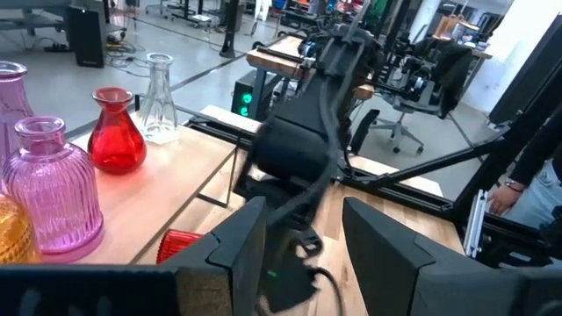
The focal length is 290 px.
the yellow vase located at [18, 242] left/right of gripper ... left
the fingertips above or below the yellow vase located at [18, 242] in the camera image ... above
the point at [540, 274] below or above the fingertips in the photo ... below
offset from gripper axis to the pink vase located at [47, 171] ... left 193 mm; down 27 mm
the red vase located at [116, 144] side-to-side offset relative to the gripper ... left 220 mm
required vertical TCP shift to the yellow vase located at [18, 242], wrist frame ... down 55 mm
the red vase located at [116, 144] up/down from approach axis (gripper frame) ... down 47 mm
